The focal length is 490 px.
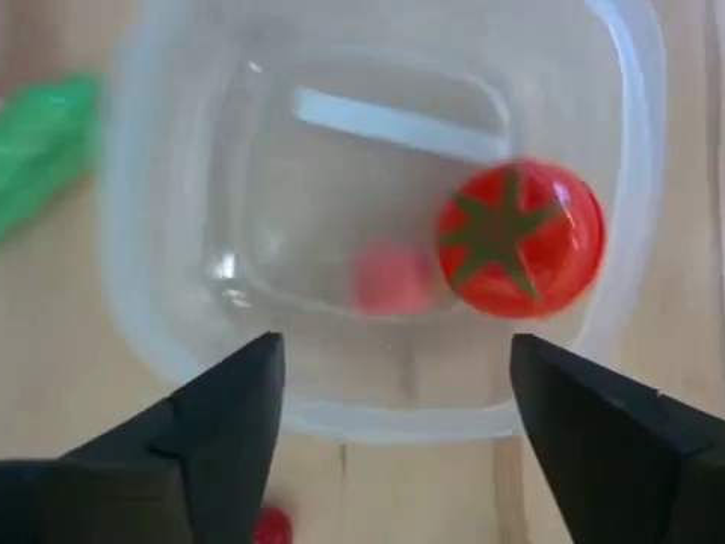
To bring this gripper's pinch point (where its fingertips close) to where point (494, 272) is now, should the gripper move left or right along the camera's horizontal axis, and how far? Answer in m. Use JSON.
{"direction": "right", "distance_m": 0.030}

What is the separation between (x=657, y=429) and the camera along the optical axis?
0.064 metres

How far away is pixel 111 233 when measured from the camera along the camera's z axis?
0.618 ft

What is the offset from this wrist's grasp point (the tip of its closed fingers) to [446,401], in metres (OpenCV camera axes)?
(0.024, 0.035, 0.094)

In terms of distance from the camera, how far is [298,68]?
0.622 ft

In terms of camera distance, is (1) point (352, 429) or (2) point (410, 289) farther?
(1) point (352, 429)

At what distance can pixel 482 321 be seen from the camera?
0.203m

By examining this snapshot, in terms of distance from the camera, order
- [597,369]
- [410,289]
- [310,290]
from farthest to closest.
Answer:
[310,290]
[410,289]
[597,369]

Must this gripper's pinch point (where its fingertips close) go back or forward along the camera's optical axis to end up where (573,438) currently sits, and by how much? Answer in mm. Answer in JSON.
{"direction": "back", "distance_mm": 27}

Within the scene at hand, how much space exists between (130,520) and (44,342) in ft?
0.567

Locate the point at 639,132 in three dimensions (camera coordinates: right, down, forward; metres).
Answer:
(0.118, -0.059, 0.207)

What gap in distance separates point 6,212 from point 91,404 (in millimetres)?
77

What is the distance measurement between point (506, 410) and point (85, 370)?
169 millimetres

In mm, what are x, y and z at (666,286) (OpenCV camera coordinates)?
(132, 6, 210)

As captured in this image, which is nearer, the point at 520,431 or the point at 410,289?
the point at 410,289

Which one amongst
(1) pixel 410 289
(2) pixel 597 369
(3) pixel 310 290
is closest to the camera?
(2) pixel 597 369

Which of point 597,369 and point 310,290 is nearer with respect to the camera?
point 597,369

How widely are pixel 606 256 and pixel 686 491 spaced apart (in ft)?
0.544

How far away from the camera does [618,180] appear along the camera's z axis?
0.679ft

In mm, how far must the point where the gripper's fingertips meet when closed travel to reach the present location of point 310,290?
92

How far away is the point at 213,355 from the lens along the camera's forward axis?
19.3cm

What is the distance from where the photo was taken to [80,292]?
188mm

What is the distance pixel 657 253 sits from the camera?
21.0 centimetres

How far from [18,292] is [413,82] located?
0.564ft

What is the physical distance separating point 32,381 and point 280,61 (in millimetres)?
155

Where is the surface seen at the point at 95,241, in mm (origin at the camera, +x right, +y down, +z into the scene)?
(-102, -12, 188)

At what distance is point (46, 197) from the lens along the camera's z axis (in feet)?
0.582
